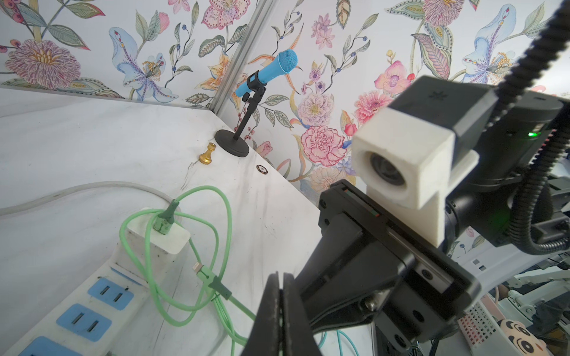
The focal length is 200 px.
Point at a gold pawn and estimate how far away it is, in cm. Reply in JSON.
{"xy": [206, 156], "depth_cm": 46.4}
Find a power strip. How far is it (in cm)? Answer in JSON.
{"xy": [80, 329], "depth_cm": 15.5}
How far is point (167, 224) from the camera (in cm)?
18.7
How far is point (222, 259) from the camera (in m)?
0.308
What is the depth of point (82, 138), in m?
0.314
